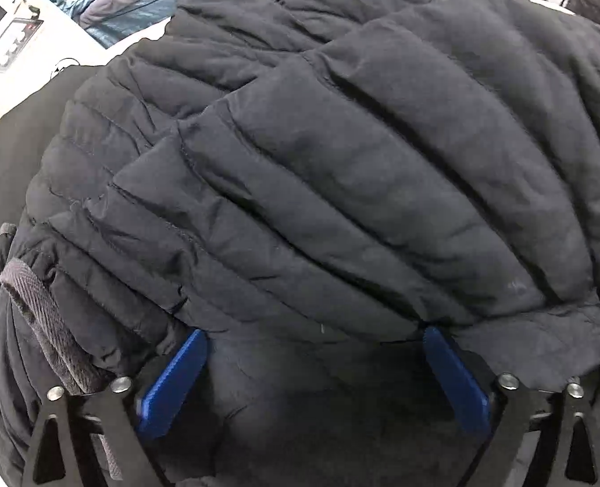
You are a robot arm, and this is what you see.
> Depth reading at the dark quilted puffer jacket @ (361,171) (cm)? Tell me briefly.
Around 8.9 centimeters.
> Estimate depth: the point at (238,47). Give it in cm. Tell me briefly.
Approximately 12.5 centimeters.
> What's the range from the camera to the point at (497,396) (cm)? Answer in a sentence.
The depth is 5.6 centimeters.
> Looking at this photo, would you say the point at (117,141) is nearer to the camera than the point at (374,65)? Answer yes or no.
No.
